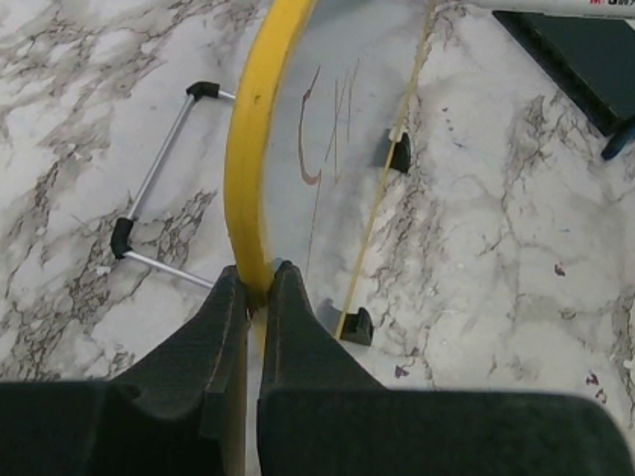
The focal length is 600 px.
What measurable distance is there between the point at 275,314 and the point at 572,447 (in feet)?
0.26

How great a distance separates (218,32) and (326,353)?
1.396ft

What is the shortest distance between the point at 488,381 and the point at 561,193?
0.574 ft

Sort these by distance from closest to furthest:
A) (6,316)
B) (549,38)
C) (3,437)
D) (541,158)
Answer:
(3,437) → (6,316) → (541,158) → (549,38)

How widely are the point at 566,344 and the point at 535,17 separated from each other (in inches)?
11.62

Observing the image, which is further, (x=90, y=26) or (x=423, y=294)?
(x=90, y=26)

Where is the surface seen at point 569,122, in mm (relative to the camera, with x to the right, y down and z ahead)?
(216, -100, 515)

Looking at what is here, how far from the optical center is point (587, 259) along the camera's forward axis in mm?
453

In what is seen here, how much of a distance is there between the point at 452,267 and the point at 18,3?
0.38 metres

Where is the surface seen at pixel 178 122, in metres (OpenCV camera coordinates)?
(-0.099, -0.083, 0.415)

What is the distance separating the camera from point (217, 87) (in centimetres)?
43.3

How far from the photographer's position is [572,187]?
482 millimetres

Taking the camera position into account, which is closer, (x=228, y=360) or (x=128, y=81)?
(x=228, y=360)

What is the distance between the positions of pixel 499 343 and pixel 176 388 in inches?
14.21

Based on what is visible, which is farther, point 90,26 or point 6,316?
point 90,26

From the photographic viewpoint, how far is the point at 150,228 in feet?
1.24

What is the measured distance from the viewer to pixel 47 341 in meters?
0.33

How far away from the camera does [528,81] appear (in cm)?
52.6

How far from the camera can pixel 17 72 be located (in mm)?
408

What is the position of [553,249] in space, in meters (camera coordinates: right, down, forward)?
(0.176, 0.008, 0.450)

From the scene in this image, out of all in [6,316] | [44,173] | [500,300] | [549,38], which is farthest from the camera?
[549,38]

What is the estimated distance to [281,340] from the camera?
9.7cm

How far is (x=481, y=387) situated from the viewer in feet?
1.27
